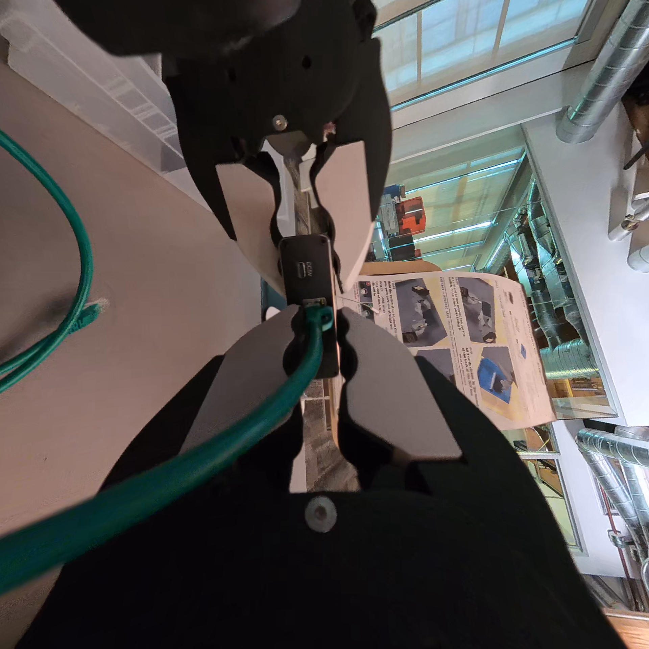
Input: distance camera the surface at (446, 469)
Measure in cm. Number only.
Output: 6.1
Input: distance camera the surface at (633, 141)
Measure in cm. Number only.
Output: 243.1
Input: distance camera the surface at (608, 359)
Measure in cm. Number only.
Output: 216.9
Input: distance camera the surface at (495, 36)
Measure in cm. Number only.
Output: 241.8
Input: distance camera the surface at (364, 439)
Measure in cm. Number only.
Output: 6.9
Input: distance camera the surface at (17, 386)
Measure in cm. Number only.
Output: 18.8
